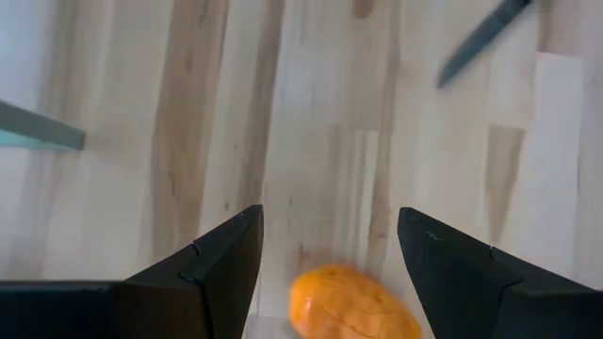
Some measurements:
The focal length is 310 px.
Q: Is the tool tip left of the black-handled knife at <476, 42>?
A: yep
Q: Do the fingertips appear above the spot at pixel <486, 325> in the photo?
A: yep
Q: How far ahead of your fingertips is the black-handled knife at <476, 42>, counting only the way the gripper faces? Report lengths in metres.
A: about 0.182 metres
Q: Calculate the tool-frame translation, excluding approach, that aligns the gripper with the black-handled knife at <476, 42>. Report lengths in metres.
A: right: 0.135 metres, up: 0.071 metres
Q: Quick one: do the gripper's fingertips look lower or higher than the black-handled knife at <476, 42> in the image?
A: lower
